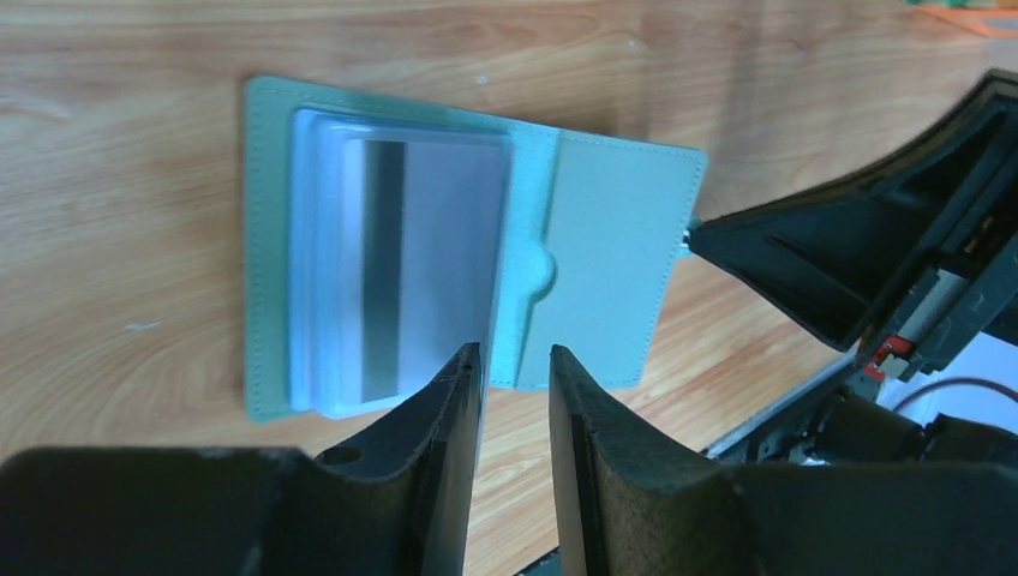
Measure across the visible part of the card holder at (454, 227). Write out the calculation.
Real size ~ 15.2 cm
Edge pixels: (246, 249), (680, 249)
Size in pixels = 680 - 246 = 434 px
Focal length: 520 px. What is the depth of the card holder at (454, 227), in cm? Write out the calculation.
Depth = focal length * real size / size in pixels = 520 * 15.2 / 434 = 18.2 cm
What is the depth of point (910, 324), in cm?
18.0
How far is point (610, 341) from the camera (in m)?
0.211
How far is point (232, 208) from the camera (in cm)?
14.5
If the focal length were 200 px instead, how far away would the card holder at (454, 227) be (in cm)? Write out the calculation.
Depth = focal length * real size / size in pixels = 200 * 15.2 / 434 = 7.0 cm
